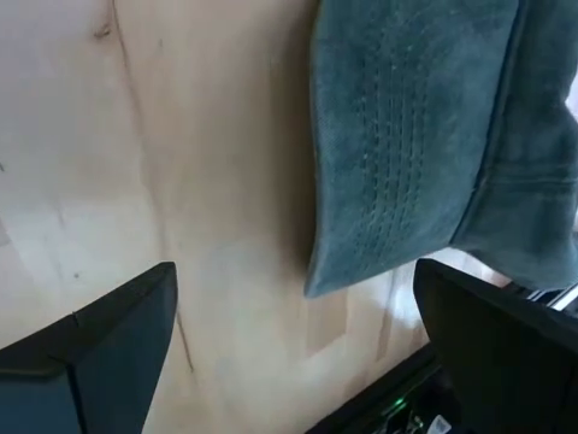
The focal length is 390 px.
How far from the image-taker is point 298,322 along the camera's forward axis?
205 millimetres

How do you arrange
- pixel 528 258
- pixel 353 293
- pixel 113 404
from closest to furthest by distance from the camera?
pixel 113 404
pixel 528 258
pixel 353 293

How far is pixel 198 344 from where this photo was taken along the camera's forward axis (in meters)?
0.169

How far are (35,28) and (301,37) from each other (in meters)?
0.078

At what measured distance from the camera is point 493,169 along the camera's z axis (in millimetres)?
161

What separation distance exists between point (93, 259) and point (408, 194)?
0.363 feet

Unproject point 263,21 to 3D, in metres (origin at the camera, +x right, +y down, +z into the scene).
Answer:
(-0.008, -0.060, 0.119)

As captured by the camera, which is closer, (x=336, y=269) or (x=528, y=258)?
(x=336, y=269)

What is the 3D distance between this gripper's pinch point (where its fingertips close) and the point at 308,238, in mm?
70

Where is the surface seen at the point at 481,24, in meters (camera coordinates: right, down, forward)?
(0.067, -0.067, 0.139)

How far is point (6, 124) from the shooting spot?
0.092 meters

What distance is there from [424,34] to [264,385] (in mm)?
184

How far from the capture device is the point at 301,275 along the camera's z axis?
7.41 inches

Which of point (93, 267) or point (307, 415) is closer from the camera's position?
point (93, 267)

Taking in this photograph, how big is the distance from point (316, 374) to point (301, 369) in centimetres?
1.8

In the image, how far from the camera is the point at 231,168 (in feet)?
0.449

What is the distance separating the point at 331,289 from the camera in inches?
6.68

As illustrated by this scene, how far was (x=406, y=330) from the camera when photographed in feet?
0.957

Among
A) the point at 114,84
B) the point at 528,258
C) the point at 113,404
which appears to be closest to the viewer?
the point at 113,404

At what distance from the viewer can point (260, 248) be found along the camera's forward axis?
0.164 meters

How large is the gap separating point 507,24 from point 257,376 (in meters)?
0.192

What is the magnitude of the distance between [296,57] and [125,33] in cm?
5.6

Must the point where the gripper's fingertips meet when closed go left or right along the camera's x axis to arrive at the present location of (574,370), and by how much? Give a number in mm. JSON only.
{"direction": "right", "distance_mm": 39}

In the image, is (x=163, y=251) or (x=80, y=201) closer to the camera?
(x=80, y=201)

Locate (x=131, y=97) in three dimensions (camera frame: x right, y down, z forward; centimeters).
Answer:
(-4.4, -3.4, 10.7)

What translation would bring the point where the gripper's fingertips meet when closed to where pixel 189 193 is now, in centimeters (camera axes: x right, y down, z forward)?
(-3.9, -2.6, 2.2)

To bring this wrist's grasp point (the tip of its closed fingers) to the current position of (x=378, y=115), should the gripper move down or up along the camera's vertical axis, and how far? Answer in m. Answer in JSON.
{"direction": "up", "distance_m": 0.050}
